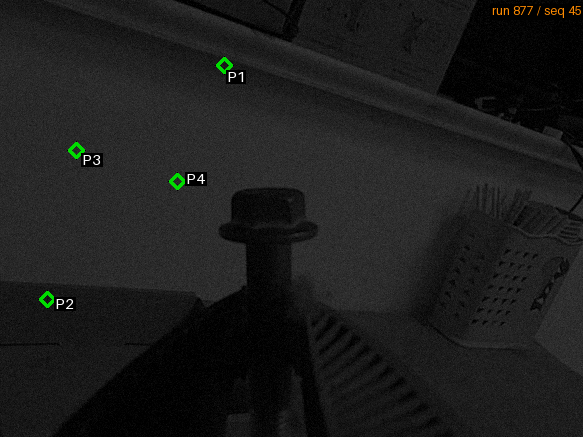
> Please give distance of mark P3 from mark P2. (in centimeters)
13.9
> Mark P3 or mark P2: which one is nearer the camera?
mark P2
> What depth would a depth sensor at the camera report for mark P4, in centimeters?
52.8
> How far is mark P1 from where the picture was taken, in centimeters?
52.0
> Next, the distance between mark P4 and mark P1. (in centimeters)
12.1
